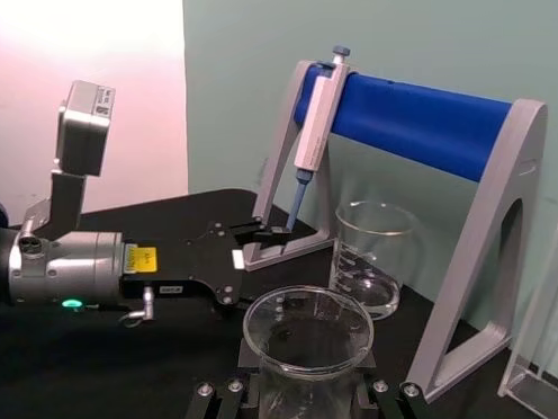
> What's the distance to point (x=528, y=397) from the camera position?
16.0 inches.
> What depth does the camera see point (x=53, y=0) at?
32.1 inches.
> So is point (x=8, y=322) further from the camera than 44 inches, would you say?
No.
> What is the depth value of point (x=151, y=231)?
26.9 inches.
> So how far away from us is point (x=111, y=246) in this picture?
13.1 inches.
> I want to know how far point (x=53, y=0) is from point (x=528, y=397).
37.3 inches.
